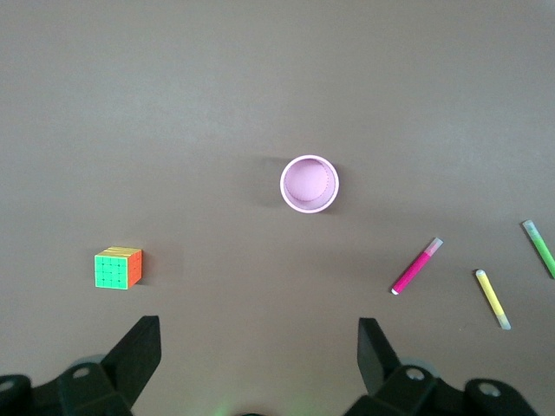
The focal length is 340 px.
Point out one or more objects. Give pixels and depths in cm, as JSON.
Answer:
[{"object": "pink cup", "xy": [310, 184], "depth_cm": 61.3}]

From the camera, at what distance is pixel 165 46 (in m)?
0.587

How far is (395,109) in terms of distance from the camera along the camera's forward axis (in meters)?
0.592

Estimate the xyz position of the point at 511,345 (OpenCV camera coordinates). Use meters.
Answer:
(0.456, 0.263, 0.656)

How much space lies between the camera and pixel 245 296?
658mm

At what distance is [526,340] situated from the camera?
2.141ft

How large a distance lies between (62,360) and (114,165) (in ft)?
1.406

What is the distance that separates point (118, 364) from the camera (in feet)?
0.375

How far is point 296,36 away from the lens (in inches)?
22.74

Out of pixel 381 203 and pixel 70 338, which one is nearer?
pixel 381 203

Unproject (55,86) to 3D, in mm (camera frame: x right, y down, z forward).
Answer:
(-408, -228, 605)

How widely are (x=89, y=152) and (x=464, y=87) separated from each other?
686mm

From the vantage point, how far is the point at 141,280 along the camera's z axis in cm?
66.0

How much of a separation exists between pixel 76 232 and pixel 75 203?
0.190 ft

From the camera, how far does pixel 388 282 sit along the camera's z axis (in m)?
0.644

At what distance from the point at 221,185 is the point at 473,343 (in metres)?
0.582

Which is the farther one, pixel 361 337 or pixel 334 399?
pixel 334 399

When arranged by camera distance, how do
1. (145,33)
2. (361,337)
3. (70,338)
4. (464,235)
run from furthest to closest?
1. (70,338)
2. (464,235)
3. (145,33)
4. (361,337)
